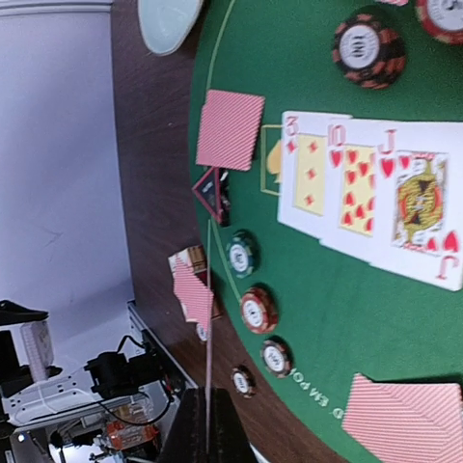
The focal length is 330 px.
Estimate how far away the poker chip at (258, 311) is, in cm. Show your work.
True size ~ 4.3 cm
Edges: (248, 290), (268, 332)
Size in the image = sqrt((268 - 248)**2 + (332 - 290)**2) = 47 px
Depth = focal length * true size / size in the image = 330 * 4.3 / 47 = 30.2 cm
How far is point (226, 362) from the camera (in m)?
0.396
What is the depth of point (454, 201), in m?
0.133
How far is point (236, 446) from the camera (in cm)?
6.2
